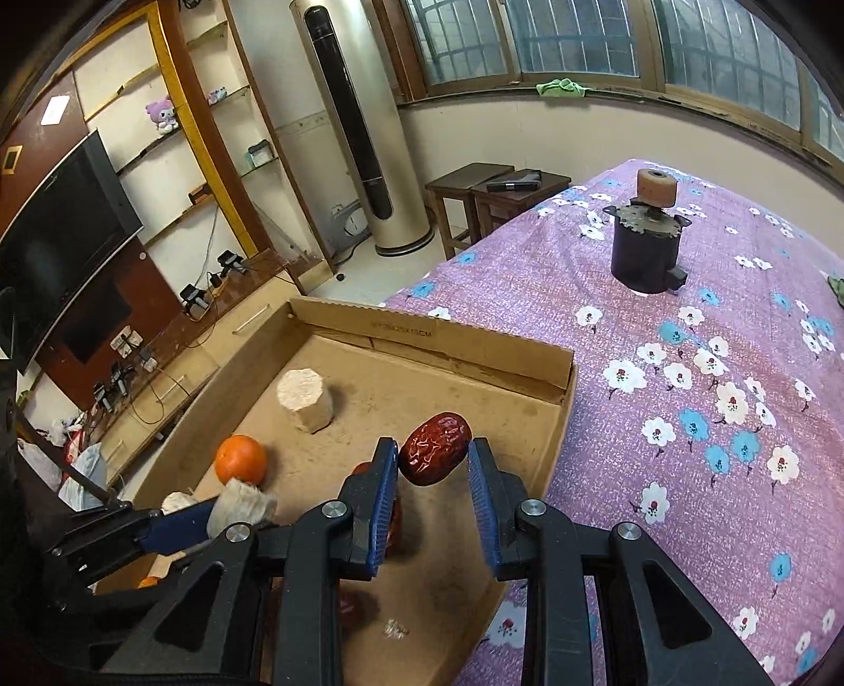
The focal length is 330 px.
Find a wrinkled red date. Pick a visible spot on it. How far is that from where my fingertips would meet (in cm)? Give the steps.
Where the fingertips would meet: pixel (433, 453), depth ≈ 12.9 cm
Wrinkled red date: pixel (435, 448), depth ≈ 11.7 cm
Forward = object depth − fingertip depth = 11.7 − 12.9 = -1.2 cm
Right of the fingertips ≈ 0.1 cm
Down from the fingertips ≈ -0.5 cm
Total distance = √(forward² + right² + down²) = √((-1.2)² + 0.1² + (-0.5)²) = 1.3 cm
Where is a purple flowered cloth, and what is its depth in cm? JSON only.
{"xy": [707, 420], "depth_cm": 13.7}
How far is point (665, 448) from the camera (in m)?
0.138
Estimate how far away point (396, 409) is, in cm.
18.3
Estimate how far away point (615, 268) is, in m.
0.228
